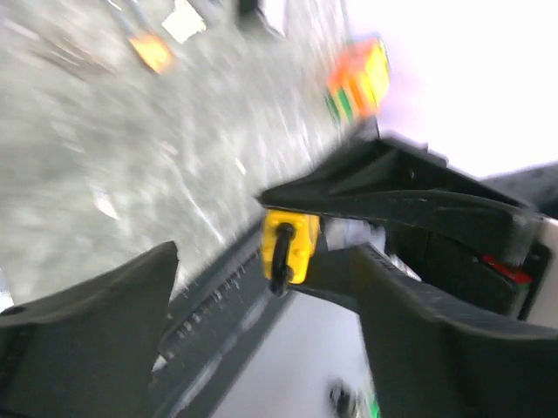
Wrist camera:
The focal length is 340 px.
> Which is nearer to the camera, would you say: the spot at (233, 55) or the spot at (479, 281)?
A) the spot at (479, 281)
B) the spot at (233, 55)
A
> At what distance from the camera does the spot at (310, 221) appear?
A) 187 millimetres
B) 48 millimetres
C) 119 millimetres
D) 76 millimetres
A
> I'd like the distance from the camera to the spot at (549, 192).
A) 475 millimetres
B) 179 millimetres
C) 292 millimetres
B
